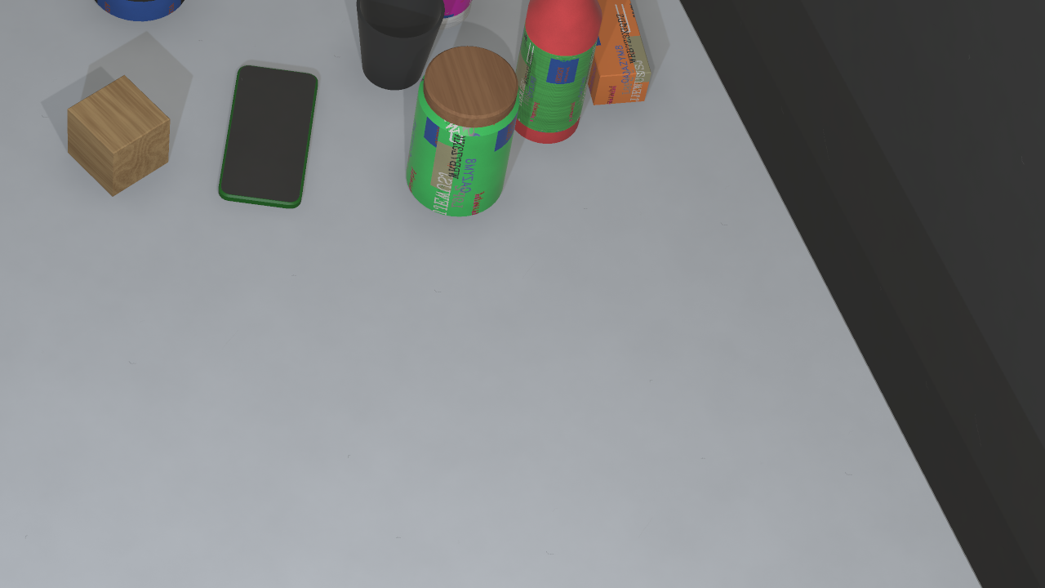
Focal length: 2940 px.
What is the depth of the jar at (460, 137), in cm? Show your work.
Physical span ≈ 14.5 cm
Endpoints: (446, 215), (478, 47)
Span in pixels = √((478 - 446)² + (215 - 47)²) = 171 px
Depth = focal length · physical span / span in pixels = 2940 · 14.5 / 171 = 249.3 cm
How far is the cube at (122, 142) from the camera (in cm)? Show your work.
Physical span ≈ 7.9 cm
Endpoints: (93, 94), (144, 176)
Span in pixels = √((144 - 93)² + (176 - 94)²) = 97 px
Depth = focal length · physical span / span in pixels = 2940 · 7.9 / 97 = 239.4 cm
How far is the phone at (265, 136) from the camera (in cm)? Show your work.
Physical span ≈ 6.7 cm
Endpoints: (228, 131), (309, 142)
Span in pixels = √((309 - 228)² + (142 - 131)²) = 82 px
Depth = focal length · physical span / span in pixels = 2940 · 6.7 / 82 = 240.2 cm
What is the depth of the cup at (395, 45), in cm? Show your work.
Physical span ≈ 6.0 cm
Endpoints: (360, 45), (432, 45)
Span in pixels = 432 - 360 = 72 px
Depth = focal length · physical span / span in pixels = 2940 · 6.0 / 72 = 245.0 cm
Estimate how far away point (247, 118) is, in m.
2.441
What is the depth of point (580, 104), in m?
2.455
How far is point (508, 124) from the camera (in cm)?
233.9
